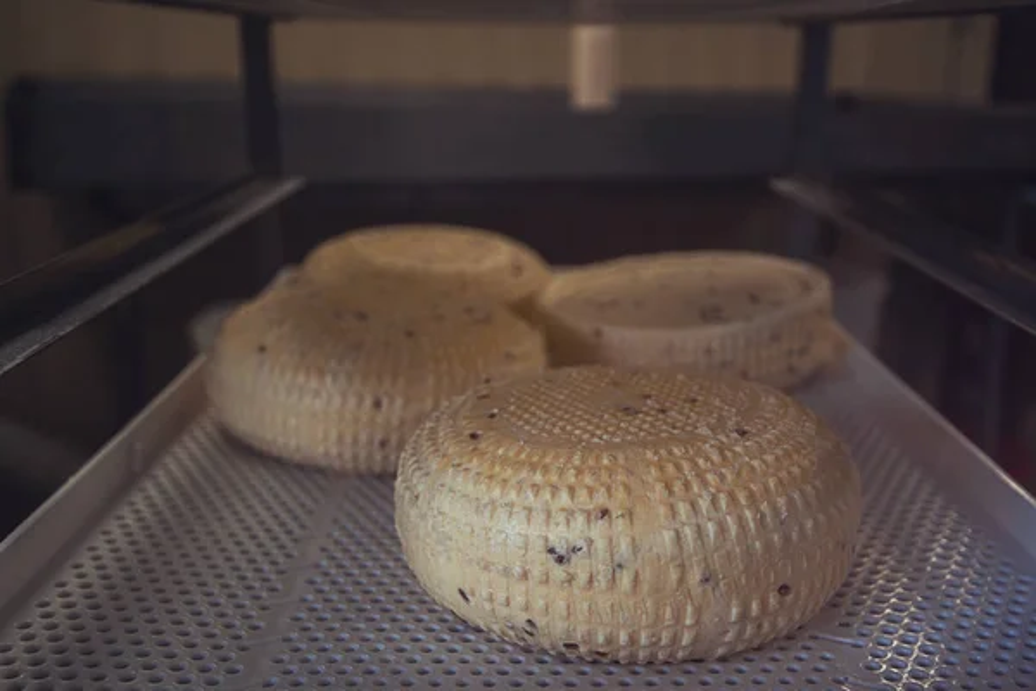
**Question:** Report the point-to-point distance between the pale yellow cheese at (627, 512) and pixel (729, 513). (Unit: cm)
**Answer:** approx. 3.6 cm

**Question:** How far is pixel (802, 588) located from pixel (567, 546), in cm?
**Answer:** approx. 8.7 cm

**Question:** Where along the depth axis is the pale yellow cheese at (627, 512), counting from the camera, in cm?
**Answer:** approx. 58.3 cm

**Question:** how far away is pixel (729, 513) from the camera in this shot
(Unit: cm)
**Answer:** approx. 58.8 cm

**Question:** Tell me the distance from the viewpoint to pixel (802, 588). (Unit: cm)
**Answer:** approx. 59.8 cm

